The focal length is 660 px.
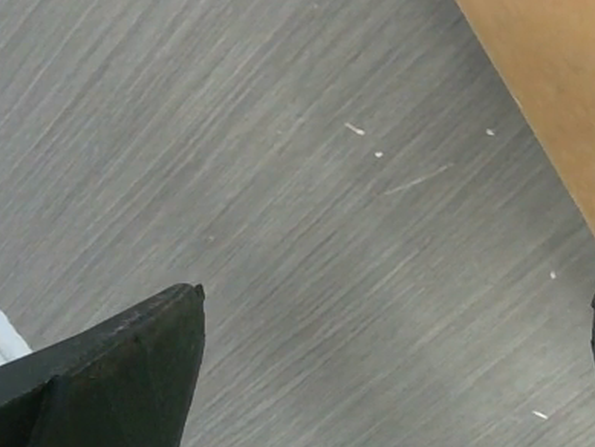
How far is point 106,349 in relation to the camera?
0.353 feet

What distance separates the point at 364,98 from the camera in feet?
1.059

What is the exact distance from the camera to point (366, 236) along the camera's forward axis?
33.2cm

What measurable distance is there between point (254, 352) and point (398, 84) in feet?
0.533

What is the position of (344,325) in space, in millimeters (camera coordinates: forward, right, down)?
(343, 26, 53)

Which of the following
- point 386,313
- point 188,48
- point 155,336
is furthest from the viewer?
point 188,48

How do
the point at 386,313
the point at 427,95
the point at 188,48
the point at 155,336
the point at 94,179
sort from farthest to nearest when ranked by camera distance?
the point at 94,179
the point at 188,48
the point at 386,313
the point at 427,95
the point at 155,336

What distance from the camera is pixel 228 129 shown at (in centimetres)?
35.6

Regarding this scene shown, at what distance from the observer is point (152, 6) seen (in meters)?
0.365

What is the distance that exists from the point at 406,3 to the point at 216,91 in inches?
4.32

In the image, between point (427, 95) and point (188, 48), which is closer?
point (427, 95)

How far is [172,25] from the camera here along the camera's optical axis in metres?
0.362

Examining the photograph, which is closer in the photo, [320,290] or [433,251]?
[433,251]

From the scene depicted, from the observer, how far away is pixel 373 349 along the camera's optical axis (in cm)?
33.8

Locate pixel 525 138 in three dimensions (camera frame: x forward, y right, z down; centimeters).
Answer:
(29.3, 10.5, -3.9)

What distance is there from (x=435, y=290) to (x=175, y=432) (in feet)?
0.671

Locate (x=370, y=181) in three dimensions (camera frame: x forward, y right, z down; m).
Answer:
(0.327, 0.037, -0.021)

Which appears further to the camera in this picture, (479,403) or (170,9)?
(170,9)

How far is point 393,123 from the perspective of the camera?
318 mm

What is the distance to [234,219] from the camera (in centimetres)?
36.1

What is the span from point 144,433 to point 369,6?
24.8 centimetres

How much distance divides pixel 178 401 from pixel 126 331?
0.092ft

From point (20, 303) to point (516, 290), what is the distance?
29.6cm
